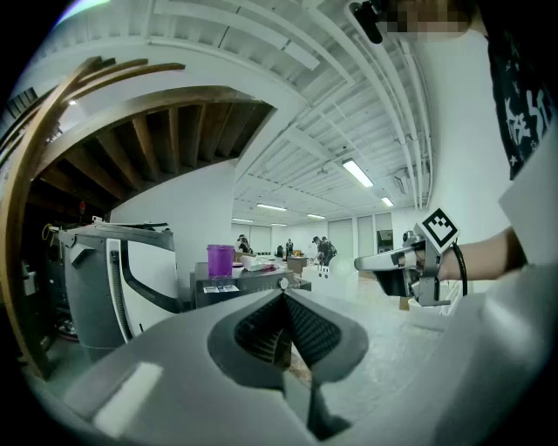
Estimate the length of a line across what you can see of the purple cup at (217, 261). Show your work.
True span ≈ 14.5 cm
Edges: (207, 261), (233, 261)
Span in pixels = 233 - 207 = 26 px
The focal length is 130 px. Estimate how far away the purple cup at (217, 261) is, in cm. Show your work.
Depth = focal length × true span / span in pixels = 130 × 14.5 / 26 = 72.5 cm
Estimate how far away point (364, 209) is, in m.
4.702
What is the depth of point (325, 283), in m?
3.097
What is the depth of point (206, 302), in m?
0.410
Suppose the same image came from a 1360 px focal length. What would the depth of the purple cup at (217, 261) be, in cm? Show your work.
Depth = focal length × true span / span in pixels = 1360 × 14.5 / 26 = 758.5 cm
